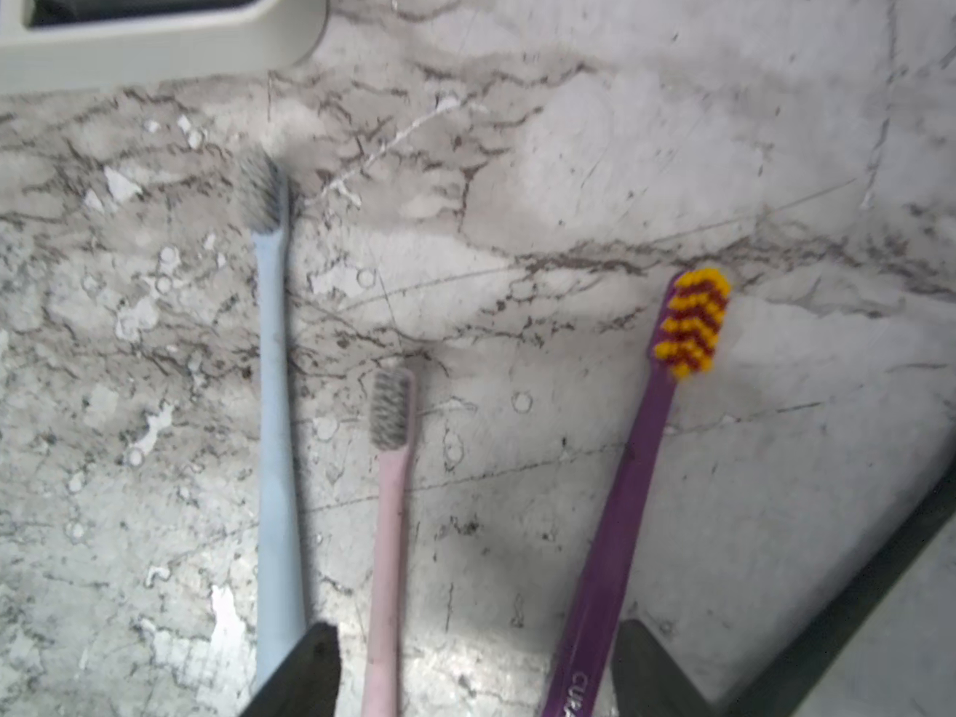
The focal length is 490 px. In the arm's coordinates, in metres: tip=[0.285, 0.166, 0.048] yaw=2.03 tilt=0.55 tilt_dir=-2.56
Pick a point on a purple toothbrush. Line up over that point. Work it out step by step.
Purple toothbrush: pixel (612, 558)
Spot straight below the gripper: (490, 594)
Error right in the image ≈ 0.031 m
Error up in the image ≈ 0.010 m
Image right, in the arm's axes = (cos(yaw), sin(yaw)) = (cos(2.03), sin(2.03)) = (-0.443, 0.896)
Image up, in the arm's axes = (-sin(yaw), cos(yaw)) = (-0.896, -0.443)
Move = error right × image right + error up × image up = 0.031 × (-0.443, 0.896) + 0.010 × (-0.896, -0.443) = (-0.023, 0.023) m
Target = tip + move = (0.285, 0.166) + (-0.023, 0.023) = (0.262, 0.189) m
Distance to move = √((-0.023)² + 0.023²) = 0.033 m
Lined up before the move (within 0.02 m)? 0.033 ≥ 0.02, so no
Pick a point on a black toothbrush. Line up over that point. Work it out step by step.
Black toothbrush: pixel (892, 558)
Spot straight below the gripper: (490, 594)
Error right in the image ≈ 0.098 m
Error up in the image ≈ 0.012 m
Image right, in the arm's axes = (cos(yaw), sin(yaw)) = (cos(2.03), sin(2.03)) = (-0.443, 0.896)
Image up, in the arm's axes = (-sin(yaw), cos(yaw)) = (-0.896, -0.443)
Move = error right × image right + error up × image up = 0.098 × (-0.443, 0.896) + 0.012 × (-0.896, -0.443) = (-0.054, 0.082) m
Target = tip + move = (0.285, 0.166) + (-0.054, 0.082) = (0.231, 0.248) m
Distance to move = √((-0.054)² + 0.082²) = 0.098 m
Lined up before the move (within 0.02 m)? 0.098 ≥ 0.02, so no
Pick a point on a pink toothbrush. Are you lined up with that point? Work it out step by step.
Pink toothbrush: pixel (391, 558)
Spot straight below the gripper: (490, 594)
Error right in the image ≈ -0.026 m
Error up in the image ≈ 0.007 m
Image right, in the arm's axes = (cos(yaw), sin(yaw)) = (cos(2.03), sin(2.03)) = (-0.443, 0.896)
Image up, in the arm's axes = (-sin(yaw), cos(yaw)) = (-0.896, -0.443)
Move = error right × image right + error up × image up = -0.026 × (-0.443, 0.896) + 0.007 × (-0.896, -0.443) = (0.005, -0.026) m
Target = tip + move = (0.285, 0.166) + (0.005, -0.026) = (0.290, 0.140) m
Distance to move = √(0.005² + (-0.026)²) = 0.026 m
Lined up (within 0.02 m)? 0.026 ≥ 0.02, so no
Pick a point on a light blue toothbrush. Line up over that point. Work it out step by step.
Light blue toothbrush: pixel (274, 406)
Spot straight below the gripper: (490, 594)
Error right in the image ≈ -0.059 m
Error up in the image ≈ 0.046 m
Image right, in the arm's axes = (cos(yaw), sin(yaw)) = (cos(2.03), sin(2.03)) = (-0.443, 0.896)
Image up, in the arm's axes = (-sin(yaw), cos(yaw)) = (-0.896, -0.443)
Move = error right × image right + error up × image up = -0.059 × (-0.443, 0.896) + 0.046 × (-0.896, -0.443) = (-0.015, -0.073) m
Target = tip + move = (0.285, 0.166) + (-0.015, -0.073) = (0.270, 0.093) m
Distance to move = √((-0.015)² + (-0.073)²) = 0.075 m
Lined up before the move (within 0.02 m)? 0.075 ≥ 0.02, so no
